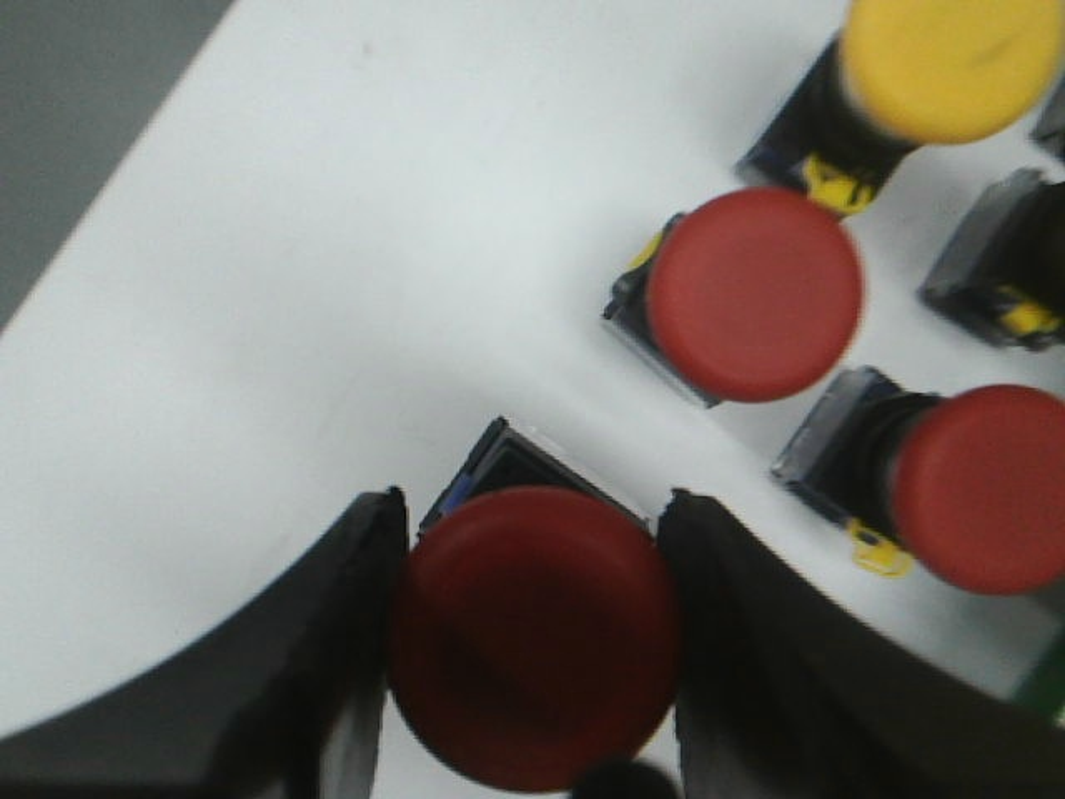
[request] Measured horizontally, which is nearer the right border of the photo: the yellow button @ (941, 70) or the red button @ (756, 275)?
[reply] the yellow button
[request] Which vertical edge of the picture, right or left, is nearest to the yellow button @ (941, 70)?
[reply] right
[request] Is it true that the red button @ (756, 275) is anywhere but the right half of the image?
[reply] no
